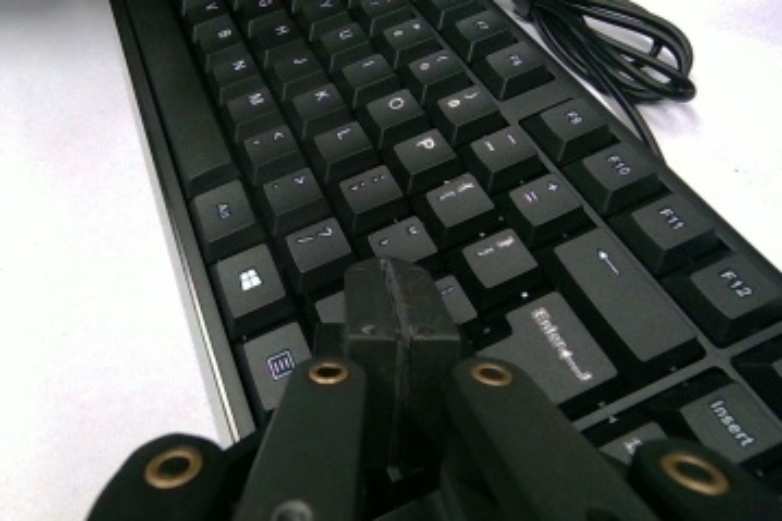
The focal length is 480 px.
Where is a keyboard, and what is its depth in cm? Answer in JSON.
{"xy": [371, 127], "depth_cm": 14.3}
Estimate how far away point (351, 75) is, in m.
0.151
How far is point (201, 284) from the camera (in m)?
0.126
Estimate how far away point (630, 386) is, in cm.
9.9
